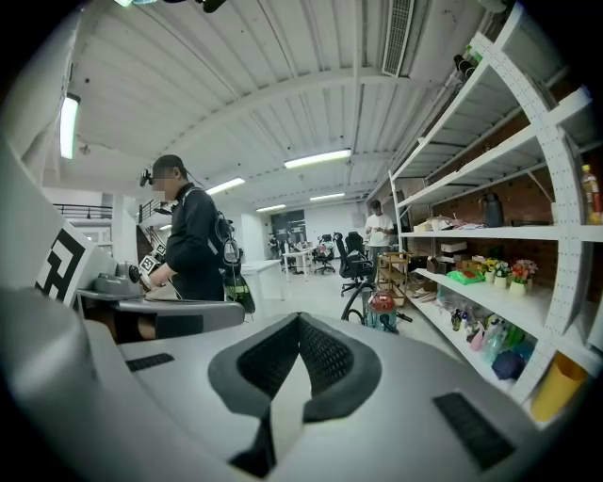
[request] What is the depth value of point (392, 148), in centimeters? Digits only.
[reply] 248.1
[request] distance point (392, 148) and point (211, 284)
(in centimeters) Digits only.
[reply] 392.0
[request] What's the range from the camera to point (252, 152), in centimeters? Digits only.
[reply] 243.9
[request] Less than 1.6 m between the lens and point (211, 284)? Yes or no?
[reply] yes
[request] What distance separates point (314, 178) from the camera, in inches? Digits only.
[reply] 158.9
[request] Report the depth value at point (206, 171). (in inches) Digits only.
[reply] 106.6
